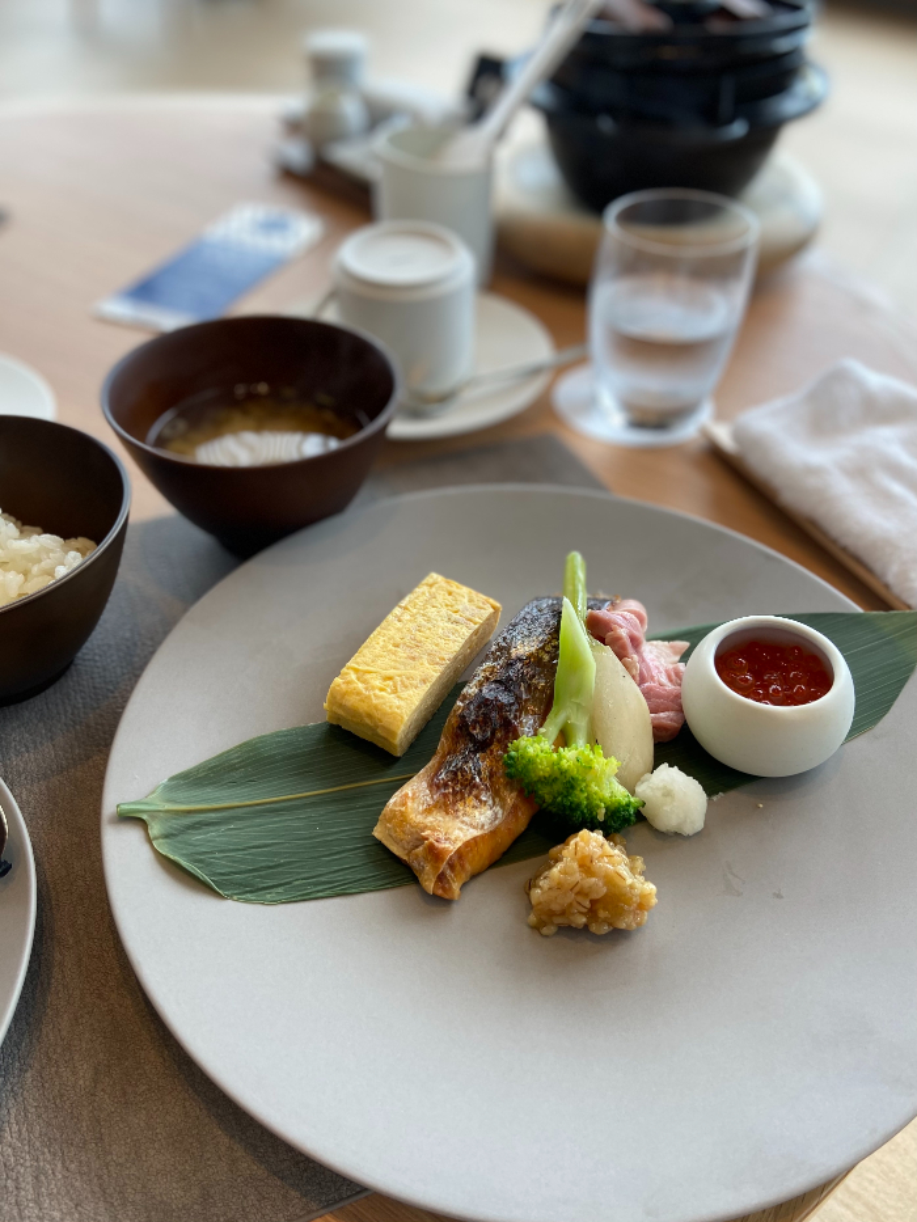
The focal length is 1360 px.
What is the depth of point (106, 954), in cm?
43.8
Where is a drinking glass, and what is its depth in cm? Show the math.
Position in the image: (666, 309)
Edges: (637, 443), (692, 191)
Size in the image = sqrt((692 - 637)^2 + (443 - 191)^2) = 258 px
Actual size ≈ 11.8 cm
Depth = focal length * actual size / size in the image = 1360 * 11.8 / 258 = 62.2 cm
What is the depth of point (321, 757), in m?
0.471
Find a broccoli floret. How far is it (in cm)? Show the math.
Position in the image: (571, 717)
Edges: (571, 552), (577, 827)
Size in the image = sqrt((577 - 571)^2 + (827 - 552)^2) = 275 px
Actual size ≈ 9.1 cm
Depth = focal length * actual size / size in the image = 1360 * 9.1 / 275 = 45.0 cm
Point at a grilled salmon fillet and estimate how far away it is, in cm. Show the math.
Position in the image: (473, 761)
Edges: (423, 887), (552, 599)
Size in the image = sqrt((552 - 423)^2 + (887 - 599)^2) = 316 px
Actual size ≈ 10.6 cm
Depth = focal length * actual size / size in the image = 1360 * 10.6 / 316 = 45.6 cm
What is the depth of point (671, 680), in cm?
48.9
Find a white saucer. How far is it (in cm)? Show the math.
Position in the image: (491, 351)
Edges: (392, 440), (541, 325)
Size in the image = sqrt((541 - 392)^2 + (440 - 325)^2) = 188 px
Actual size ≈ 9.4 cm
Depth = focal length * actual size / size in the image = 1360 * 9.4 / 188 = 68.0 cm
